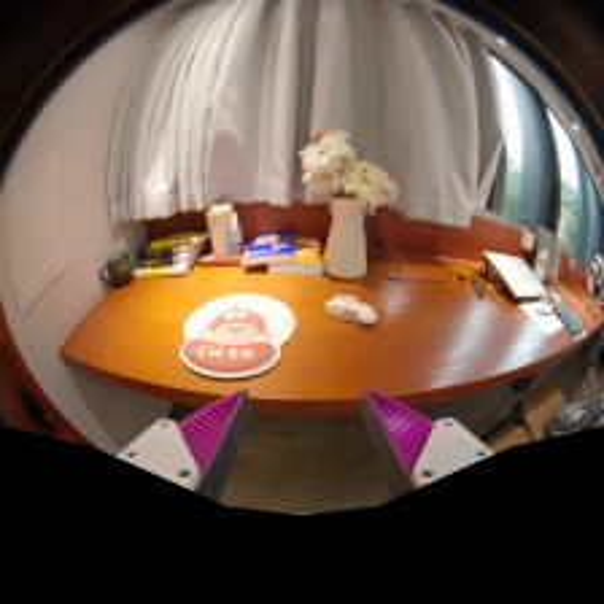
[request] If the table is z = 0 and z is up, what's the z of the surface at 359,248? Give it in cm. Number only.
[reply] 8.3
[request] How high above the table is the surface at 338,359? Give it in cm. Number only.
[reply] 0.0
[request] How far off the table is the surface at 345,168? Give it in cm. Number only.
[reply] 29.1
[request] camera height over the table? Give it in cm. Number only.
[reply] 29.5
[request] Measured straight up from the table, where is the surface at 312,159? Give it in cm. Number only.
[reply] 30.9
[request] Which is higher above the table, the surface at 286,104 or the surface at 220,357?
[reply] surface at 286,104
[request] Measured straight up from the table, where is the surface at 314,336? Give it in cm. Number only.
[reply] 0.0
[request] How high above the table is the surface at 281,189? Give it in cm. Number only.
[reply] 22.7
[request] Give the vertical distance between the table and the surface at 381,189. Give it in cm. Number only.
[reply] 25.1
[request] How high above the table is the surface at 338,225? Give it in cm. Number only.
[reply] 14.1
